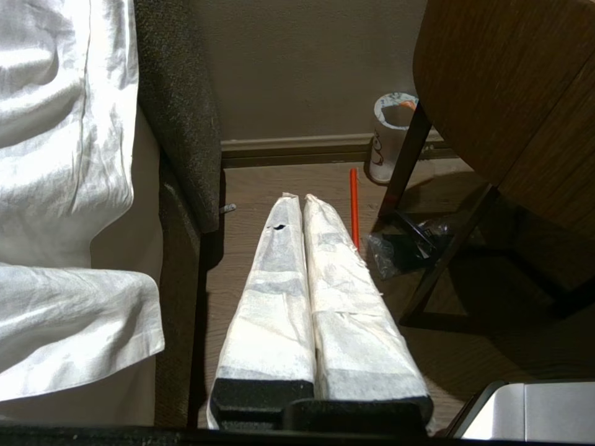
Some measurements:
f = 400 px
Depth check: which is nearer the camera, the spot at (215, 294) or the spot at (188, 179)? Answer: spot at (188, 179)
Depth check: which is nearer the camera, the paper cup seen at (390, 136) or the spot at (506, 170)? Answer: spot at (506, 170)
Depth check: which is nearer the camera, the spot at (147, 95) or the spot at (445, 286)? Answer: spot at (147, 95)
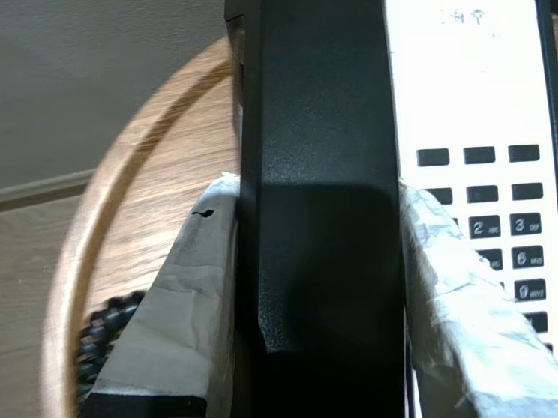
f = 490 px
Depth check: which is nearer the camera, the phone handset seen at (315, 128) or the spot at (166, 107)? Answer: phone handset seen at (315, 128)
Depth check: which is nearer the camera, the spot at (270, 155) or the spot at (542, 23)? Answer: spot at (270, 155)
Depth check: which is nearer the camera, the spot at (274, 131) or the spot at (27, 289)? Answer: spot at (274, 131)
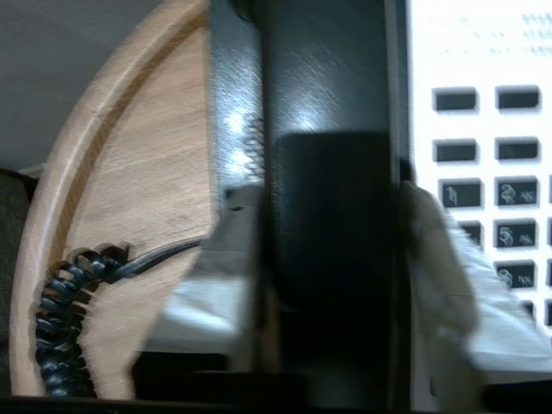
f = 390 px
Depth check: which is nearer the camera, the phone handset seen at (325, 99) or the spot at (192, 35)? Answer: phone handset seen at (325, 99)
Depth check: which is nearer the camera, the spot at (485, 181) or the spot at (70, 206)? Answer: spot at (485, 181)
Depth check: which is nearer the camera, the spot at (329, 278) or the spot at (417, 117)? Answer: spot at (329, 278)
